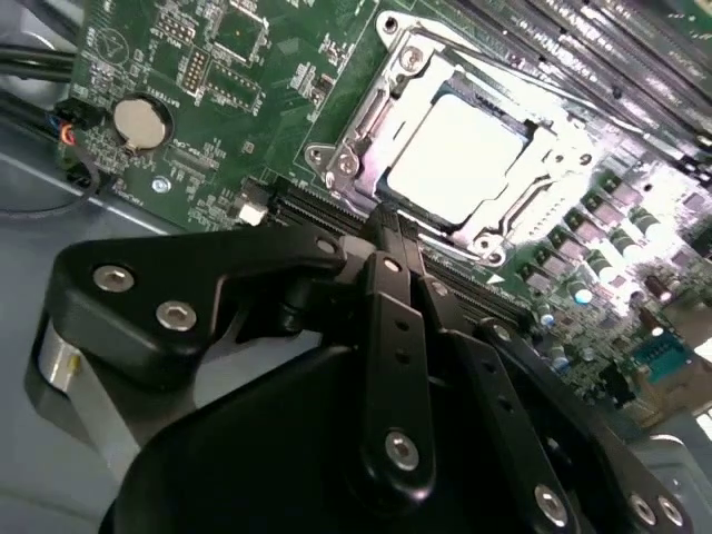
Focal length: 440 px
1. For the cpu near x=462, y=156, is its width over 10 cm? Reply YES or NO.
NO.
